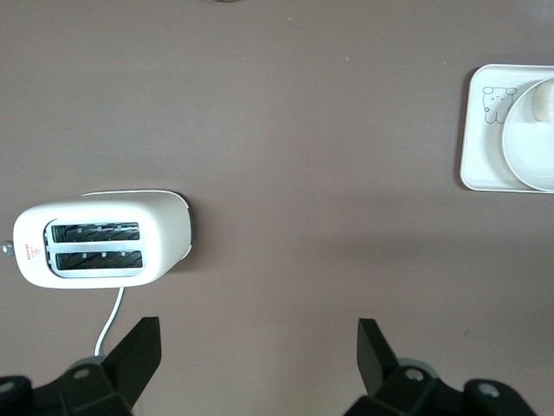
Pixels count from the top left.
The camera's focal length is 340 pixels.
### Is the point at 259,274 less than 300 mm out from the lens? True or false?
false

### Find the distance between the point at 477,186 and the camera.
~615 mm

### From the camera, how far is the point at 385,386?
~102 mm

### So how far away from us is the point at 415,174 in this picture?
~620 mm

### camera to the point at 399,239 distance pls
~637 mm

### the camera and the point at 509,78 more than 330 mm apart? True or false?
true

### Estimate how far from the lens the point at 257,66 is.
~596 mm

